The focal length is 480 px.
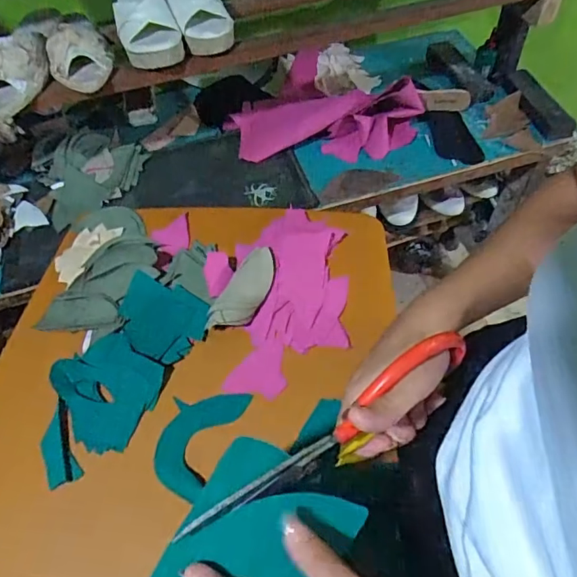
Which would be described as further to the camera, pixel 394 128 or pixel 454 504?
pixel 394 128

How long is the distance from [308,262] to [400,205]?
49.1 centimetres

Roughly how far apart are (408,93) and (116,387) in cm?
75.1

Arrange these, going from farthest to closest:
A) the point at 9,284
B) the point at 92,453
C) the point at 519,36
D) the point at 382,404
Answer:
the point at 519,36 → the point at 9,284 → the point at 92,453 → the point at 382,404

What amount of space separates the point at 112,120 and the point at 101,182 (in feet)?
0.77

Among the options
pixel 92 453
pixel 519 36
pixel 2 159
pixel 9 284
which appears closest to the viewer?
pixel 92 453

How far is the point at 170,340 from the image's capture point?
0.60 meters

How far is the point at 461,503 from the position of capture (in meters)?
0.31

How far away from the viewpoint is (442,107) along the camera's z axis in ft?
3.21

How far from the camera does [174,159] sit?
0.94 m

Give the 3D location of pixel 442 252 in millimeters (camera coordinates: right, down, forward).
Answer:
(490, -124, 1541)

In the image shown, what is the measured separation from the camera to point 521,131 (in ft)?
2.99

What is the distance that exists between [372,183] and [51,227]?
0.59m

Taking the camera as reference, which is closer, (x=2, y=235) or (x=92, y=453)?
(x=92, y=453)

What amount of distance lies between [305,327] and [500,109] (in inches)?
27.68

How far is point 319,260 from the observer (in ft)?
2.11

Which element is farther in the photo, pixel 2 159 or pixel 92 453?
pixel 2 159

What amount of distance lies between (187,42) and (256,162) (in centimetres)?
28.5

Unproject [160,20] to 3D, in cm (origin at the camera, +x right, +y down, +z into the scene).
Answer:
(-19.3, -40.4, 66.7)

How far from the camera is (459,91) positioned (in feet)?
3.19

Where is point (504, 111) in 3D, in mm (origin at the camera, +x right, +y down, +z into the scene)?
(454, -374, 967)

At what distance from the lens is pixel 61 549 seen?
0.51 metres

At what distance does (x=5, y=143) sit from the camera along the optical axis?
3.231ft
